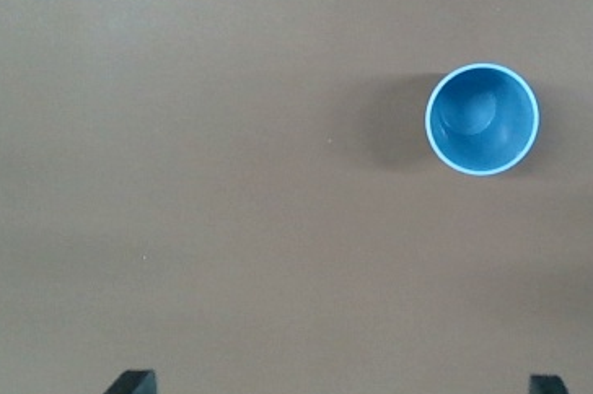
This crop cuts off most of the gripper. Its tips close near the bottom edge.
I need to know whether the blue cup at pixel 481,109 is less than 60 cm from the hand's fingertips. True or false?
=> True
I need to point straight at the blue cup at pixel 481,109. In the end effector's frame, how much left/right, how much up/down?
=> Right 9.2 cm / up 5.9 cm
